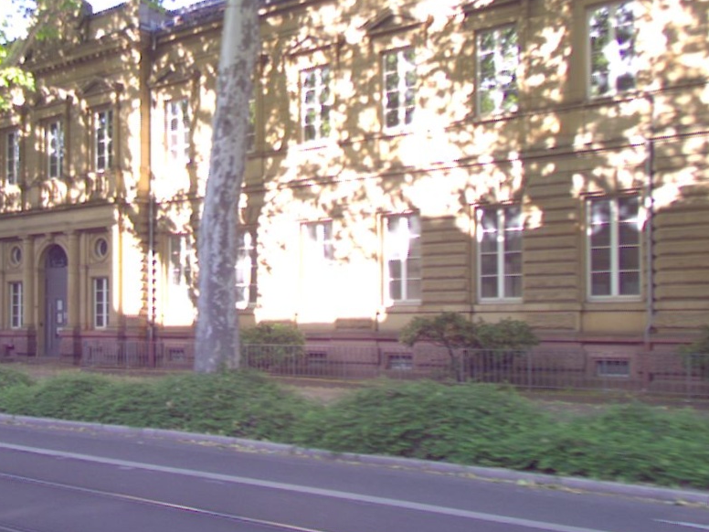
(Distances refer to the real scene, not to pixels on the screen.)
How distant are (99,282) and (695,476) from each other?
76.5 feet

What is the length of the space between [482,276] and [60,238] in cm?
1424

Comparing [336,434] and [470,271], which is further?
[470,271]

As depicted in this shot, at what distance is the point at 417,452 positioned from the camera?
10.7 metres

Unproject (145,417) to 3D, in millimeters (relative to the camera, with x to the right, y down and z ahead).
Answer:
(-2944, 2099, 12648)

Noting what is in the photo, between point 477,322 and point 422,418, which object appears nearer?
point 422,418

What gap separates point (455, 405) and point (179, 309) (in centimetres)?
1828

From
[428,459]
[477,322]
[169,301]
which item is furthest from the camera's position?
[169,301]

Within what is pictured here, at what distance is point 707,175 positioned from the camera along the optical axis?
20.1 meters

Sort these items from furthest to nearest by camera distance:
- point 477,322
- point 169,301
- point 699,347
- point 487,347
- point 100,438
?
point 169,301 > point 477,322 > point 487,347 > point 699,347 > point 100,438

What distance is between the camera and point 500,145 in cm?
2284

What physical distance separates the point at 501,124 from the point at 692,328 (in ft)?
20.1

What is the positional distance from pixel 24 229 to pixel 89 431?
19127mm

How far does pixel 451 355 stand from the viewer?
22952 millimetres

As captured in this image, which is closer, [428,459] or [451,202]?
[428,459]

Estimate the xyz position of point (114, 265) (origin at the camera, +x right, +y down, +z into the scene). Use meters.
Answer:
(-7.44, -0.04, 27.76)

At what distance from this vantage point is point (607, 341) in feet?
70.0

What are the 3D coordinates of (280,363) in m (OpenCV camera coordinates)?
(-1.81, 2.32, 22.55)

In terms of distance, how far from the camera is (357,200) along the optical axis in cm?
2453

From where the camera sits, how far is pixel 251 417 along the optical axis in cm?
1194

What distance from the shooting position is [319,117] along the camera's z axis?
84.1 ft

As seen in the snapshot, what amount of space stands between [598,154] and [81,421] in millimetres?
13266

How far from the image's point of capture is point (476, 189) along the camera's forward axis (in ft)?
75.4
